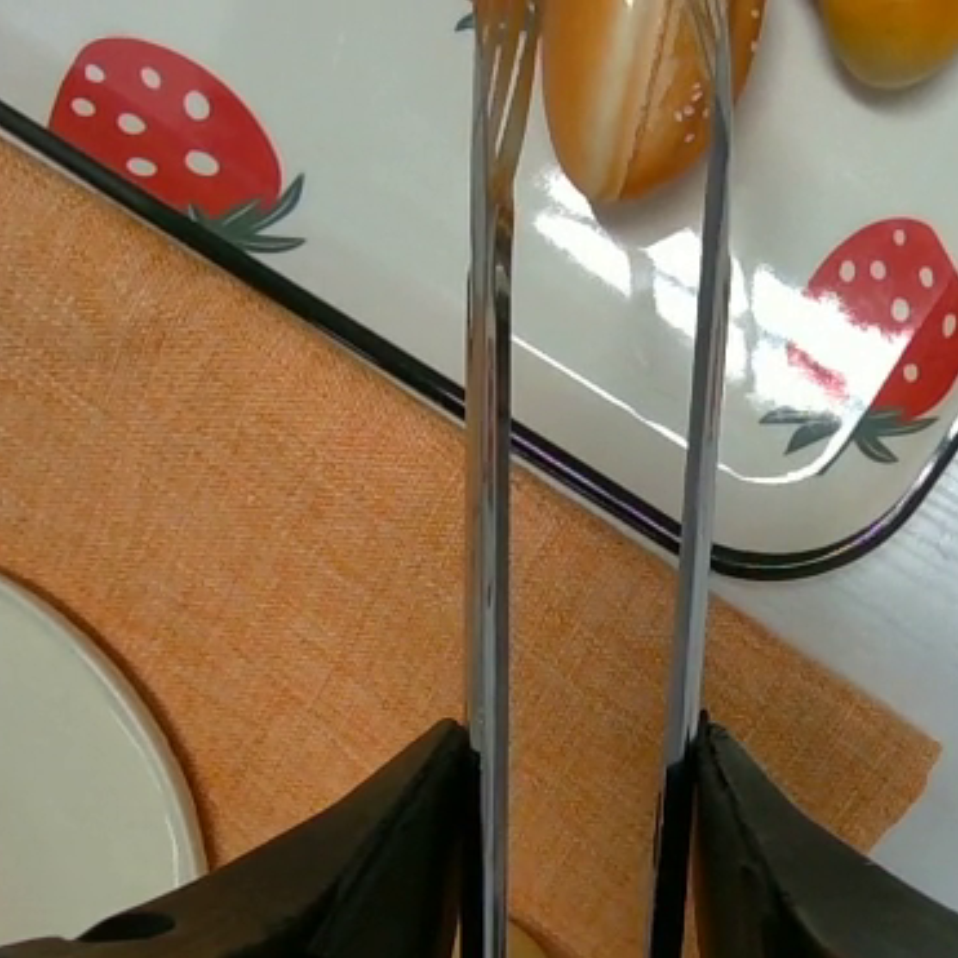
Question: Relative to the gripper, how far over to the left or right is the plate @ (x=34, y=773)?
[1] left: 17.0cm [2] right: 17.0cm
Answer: 1

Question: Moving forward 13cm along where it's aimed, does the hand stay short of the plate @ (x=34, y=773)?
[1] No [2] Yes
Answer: 1

